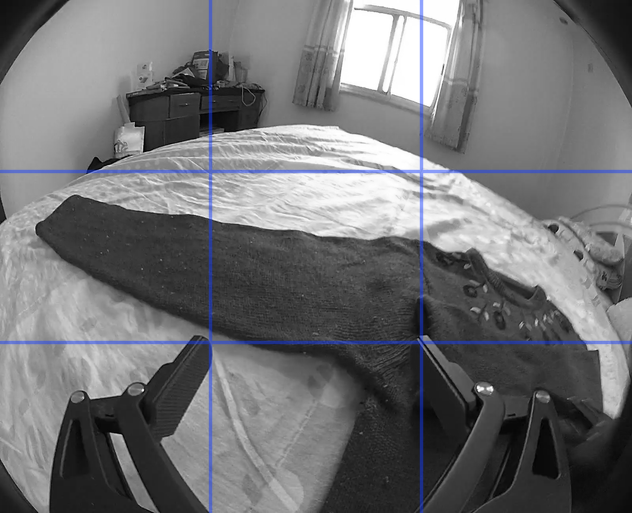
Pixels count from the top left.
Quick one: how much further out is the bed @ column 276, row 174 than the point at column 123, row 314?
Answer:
about 0.245 metres
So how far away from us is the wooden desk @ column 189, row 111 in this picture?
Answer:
about 1.218 metres
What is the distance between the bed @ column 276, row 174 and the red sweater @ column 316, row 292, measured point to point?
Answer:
about 0.266 metres
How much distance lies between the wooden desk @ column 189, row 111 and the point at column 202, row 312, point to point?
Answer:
about 1.694 metres
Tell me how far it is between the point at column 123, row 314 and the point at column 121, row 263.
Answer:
about 0.054 metres
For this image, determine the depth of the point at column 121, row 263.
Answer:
about 0.157 metres
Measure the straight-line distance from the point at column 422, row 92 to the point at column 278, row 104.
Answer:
about 1.273 metres
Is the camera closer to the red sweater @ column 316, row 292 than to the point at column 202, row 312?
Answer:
no
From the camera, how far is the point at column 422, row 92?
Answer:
about 1.416 metres
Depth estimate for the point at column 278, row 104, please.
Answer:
about 1.827 metres
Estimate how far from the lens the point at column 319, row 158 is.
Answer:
about 0.518 metres
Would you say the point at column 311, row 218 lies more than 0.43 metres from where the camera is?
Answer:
no
